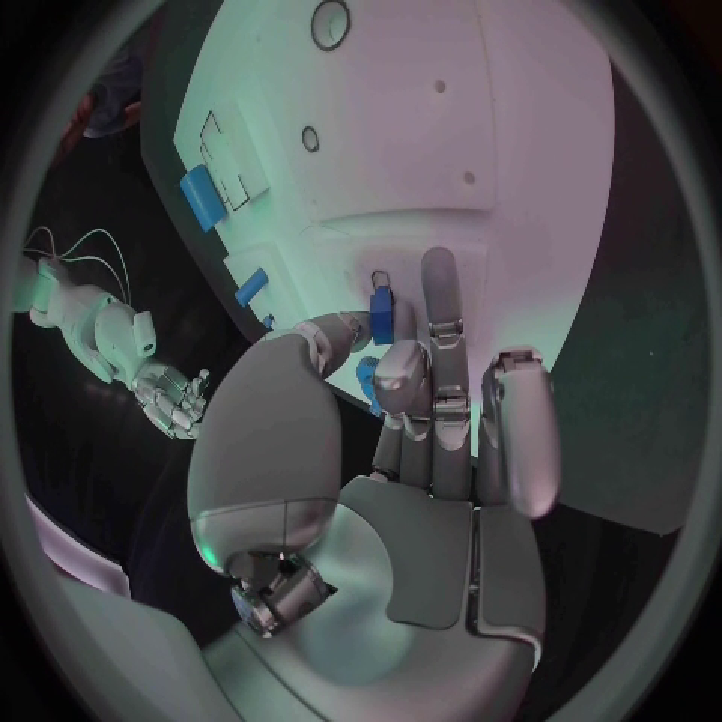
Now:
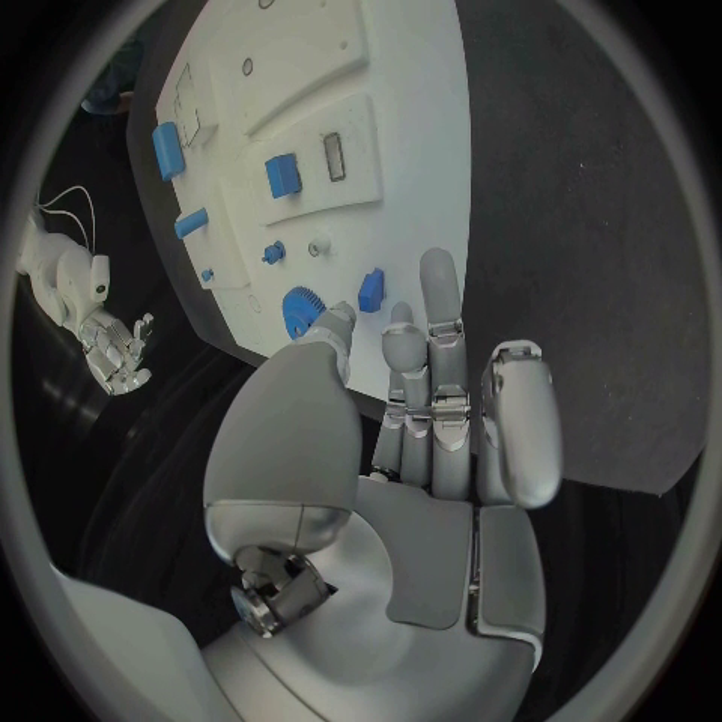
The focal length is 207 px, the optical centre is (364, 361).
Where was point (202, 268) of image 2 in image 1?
[259, 311]
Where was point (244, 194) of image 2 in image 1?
[314, 271]
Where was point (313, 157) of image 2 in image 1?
[412, 283]
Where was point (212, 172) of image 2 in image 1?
[267, 233]
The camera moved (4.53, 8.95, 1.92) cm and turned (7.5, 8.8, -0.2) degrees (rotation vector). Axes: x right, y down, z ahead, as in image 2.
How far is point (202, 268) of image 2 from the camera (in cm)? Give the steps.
Match in image 1: (259, 311)
Lens distortion: too large to triangulate
Estimated depth ≈ 24.7 cm
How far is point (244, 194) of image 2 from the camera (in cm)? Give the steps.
Match in image 1: (314, 271)
Lens distortion: too large to triangulate
Estimated depth ≈ 15.9 cm
